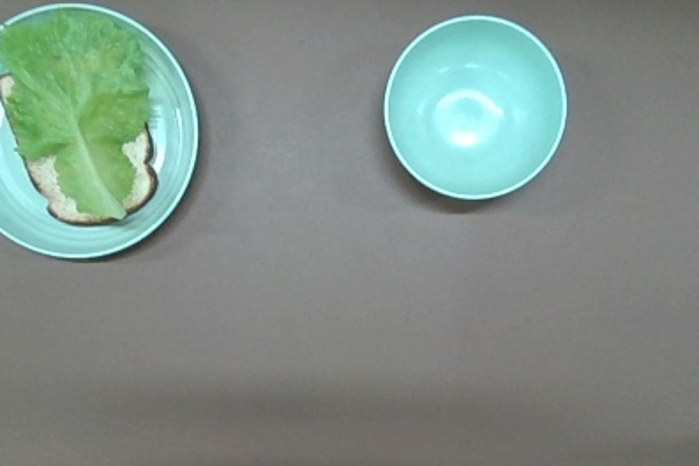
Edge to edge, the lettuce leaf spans 4.4 inches.
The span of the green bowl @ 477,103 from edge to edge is 5.3 inches.
